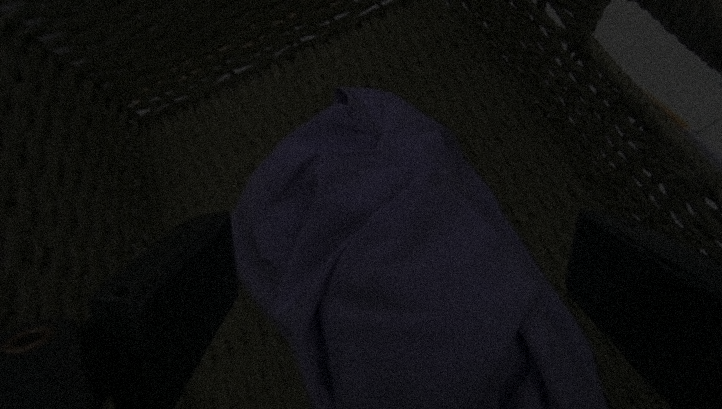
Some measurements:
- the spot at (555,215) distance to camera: 19.8 cm
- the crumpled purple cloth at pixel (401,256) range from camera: 14.0 cm
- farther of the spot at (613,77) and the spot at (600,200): the spot at (600,200)
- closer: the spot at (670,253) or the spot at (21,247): the spot at (670,253)
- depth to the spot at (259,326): 21.0 cm
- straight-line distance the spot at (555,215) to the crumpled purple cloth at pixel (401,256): 10.8 cm
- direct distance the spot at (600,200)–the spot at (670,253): 14.4 cm
